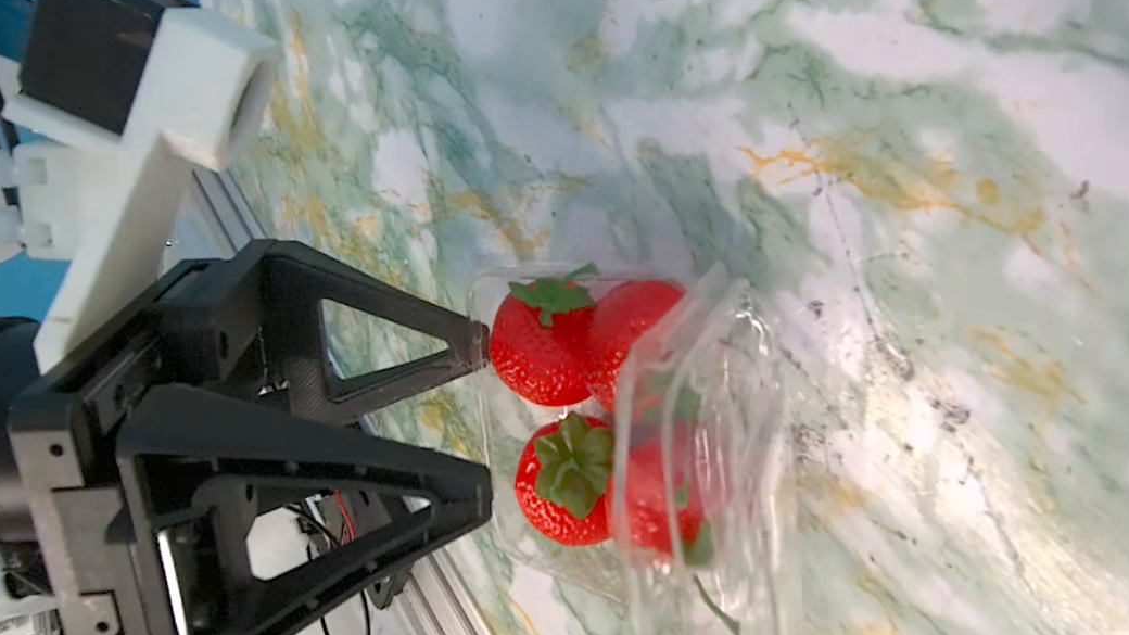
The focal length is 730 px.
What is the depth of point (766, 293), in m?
0.193
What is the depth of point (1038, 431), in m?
0.153
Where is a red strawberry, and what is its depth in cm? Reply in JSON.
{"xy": [562, 471], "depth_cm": 21.1}
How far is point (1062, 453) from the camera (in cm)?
15.1
